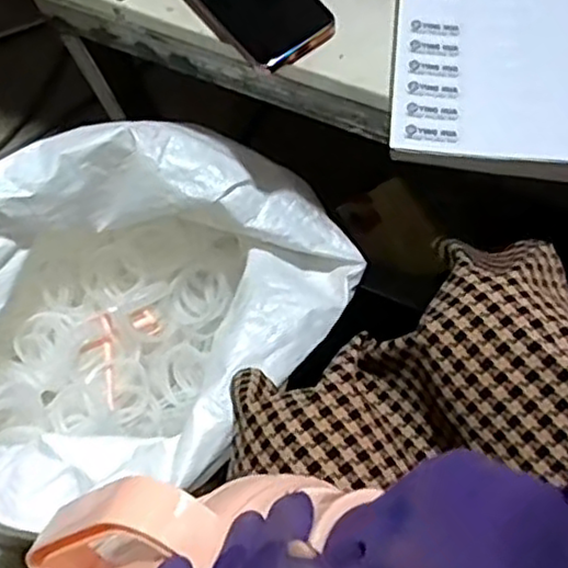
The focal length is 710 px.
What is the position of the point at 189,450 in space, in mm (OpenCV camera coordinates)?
(-75, 136, 613)

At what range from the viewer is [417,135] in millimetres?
484

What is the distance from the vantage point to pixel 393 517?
0.845 ft

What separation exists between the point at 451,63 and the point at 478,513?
1.151ft

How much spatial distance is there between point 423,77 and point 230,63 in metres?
0.182

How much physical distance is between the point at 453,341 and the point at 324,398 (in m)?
0.091

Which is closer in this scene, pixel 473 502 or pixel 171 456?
pixel 473 502

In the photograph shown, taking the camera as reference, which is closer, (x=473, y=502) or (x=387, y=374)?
(x=473, y=502)

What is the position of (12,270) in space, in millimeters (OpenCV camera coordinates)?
(-247, -14, 698)

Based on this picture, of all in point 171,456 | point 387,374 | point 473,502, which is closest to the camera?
point 473,502

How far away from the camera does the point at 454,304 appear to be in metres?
0.467

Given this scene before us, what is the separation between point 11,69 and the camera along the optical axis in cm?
136.5

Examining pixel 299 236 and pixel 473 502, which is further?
pixel 299 236

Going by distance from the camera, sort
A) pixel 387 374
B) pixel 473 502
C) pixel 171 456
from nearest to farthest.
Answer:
pixel 473 502, pixel 387 374, pixel 171 456

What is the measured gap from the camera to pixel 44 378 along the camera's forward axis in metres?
0.771

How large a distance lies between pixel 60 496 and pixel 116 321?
0.190m

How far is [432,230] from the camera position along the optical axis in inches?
44.85

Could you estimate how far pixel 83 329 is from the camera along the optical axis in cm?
75.5

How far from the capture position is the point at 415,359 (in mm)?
485

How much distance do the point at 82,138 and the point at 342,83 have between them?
251 millimetres

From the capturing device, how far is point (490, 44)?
50.4cm

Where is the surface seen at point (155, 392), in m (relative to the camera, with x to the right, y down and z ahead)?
(-0.133, 0.114, 0.790)

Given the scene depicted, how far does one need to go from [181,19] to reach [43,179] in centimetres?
18.9
